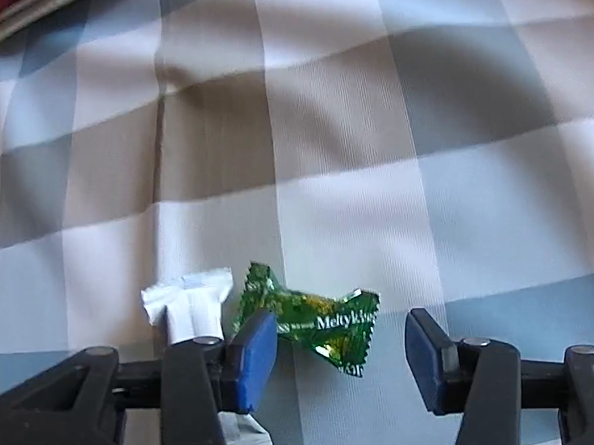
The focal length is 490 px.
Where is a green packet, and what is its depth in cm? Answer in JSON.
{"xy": [331, 327], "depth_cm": 17.9}
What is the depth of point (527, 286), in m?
0.18
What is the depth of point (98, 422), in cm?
6.4
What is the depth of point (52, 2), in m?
0.27
